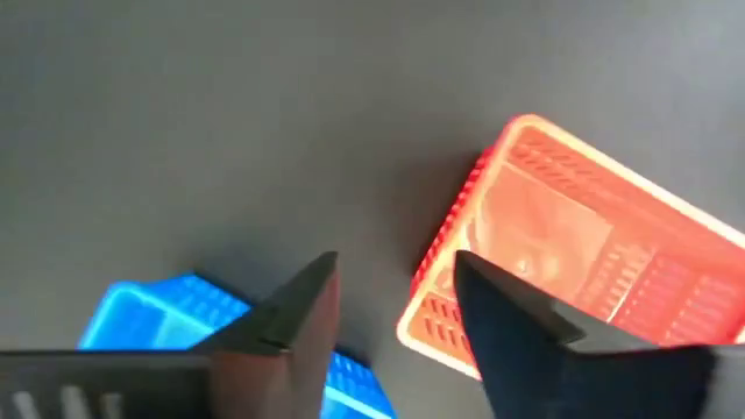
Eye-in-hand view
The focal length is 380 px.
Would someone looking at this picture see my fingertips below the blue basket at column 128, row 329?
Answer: no
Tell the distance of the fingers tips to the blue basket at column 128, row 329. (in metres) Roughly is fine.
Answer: 0.15
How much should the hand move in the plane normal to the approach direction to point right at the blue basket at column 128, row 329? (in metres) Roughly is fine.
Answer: left by 0.12, down by 0.06
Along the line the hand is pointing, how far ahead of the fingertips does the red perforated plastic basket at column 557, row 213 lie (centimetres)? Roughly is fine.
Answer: 11
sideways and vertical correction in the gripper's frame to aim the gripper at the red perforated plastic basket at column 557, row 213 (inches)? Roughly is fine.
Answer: right by 4, down by 1
